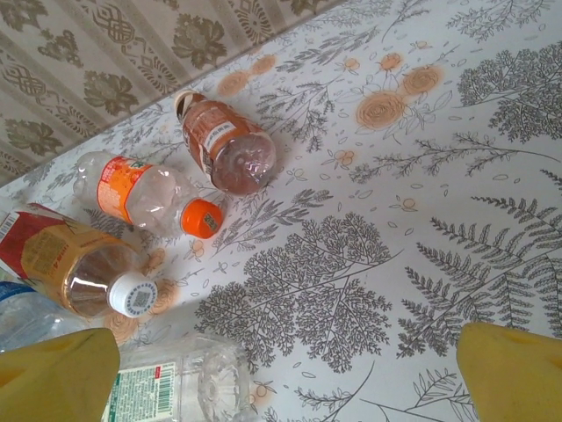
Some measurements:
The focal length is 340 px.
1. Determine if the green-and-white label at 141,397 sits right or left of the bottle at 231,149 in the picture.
left
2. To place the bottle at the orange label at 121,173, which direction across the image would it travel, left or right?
left
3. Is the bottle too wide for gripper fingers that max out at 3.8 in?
No
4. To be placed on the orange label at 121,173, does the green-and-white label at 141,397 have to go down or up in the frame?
up
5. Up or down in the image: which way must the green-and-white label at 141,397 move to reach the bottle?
up
